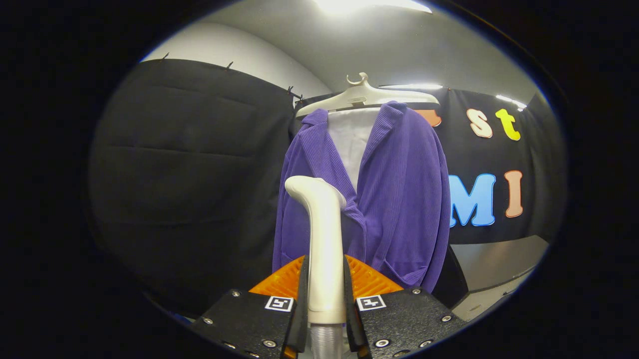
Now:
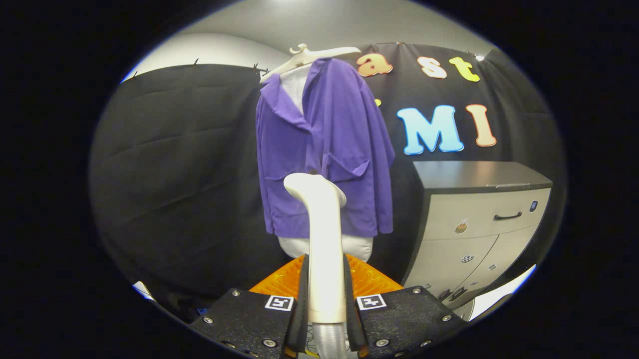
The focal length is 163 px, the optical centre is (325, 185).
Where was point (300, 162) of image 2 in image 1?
hidden
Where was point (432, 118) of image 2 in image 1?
[471, 189]
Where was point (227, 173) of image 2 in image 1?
[233, 210]
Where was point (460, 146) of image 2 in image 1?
[491, 220]
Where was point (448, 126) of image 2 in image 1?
[485, 198]
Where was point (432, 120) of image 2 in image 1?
[472, 191]
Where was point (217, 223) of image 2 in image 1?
[210, 259]
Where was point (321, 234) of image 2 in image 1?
moved
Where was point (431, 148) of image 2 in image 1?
[463, 222]
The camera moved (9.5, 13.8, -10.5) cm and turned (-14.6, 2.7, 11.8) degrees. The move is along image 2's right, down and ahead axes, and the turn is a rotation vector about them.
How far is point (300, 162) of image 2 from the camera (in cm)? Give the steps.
Same point in image 1: hidden, so can't triangulate
Depth ~ 43.4 cm
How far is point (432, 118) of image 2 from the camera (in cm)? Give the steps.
Same point in image 1: (471, 189)
Lens distortion: too large to triangulate
Depth ~ 70.3 cm
